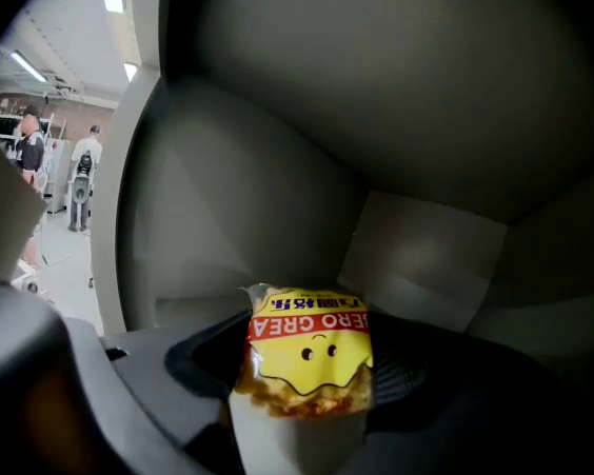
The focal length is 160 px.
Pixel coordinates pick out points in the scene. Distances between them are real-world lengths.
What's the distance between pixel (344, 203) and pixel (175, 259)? 0.28 metres
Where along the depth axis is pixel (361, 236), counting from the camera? 0.35 metres
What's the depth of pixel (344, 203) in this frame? 0.30 metres
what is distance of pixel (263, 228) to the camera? 0.20 metres
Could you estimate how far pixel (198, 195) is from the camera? 0.14 metres
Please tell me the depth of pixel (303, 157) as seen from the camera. 0.20 metres
